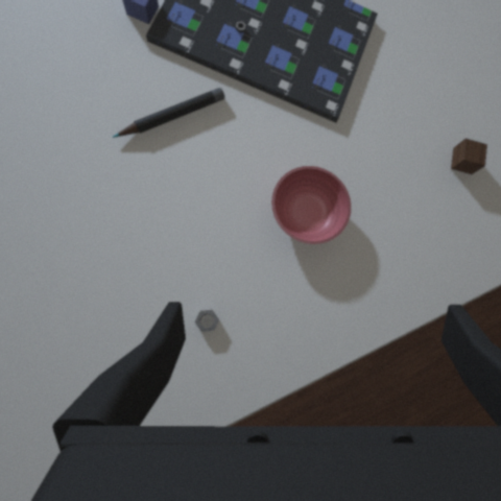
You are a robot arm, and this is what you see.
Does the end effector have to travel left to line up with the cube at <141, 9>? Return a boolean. true
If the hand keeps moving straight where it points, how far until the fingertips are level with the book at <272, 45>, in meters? 0.364 meters ahead.
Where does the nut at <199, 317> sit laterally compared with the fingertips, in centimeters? 9.4 centimeters left, approximately.
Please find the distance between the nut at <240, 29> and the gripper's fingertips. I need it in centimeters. 38.6 centimeters away.
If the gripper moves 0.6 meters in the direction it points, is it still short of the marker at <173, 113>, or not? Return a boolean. false
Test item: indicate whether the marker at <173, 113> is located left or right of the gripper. Left for the marker at <173, 113>.
